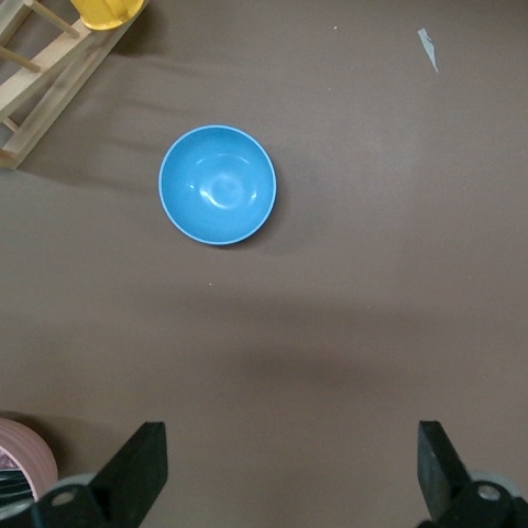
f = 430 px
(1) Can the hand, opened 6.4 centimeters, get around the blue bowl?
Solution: No.
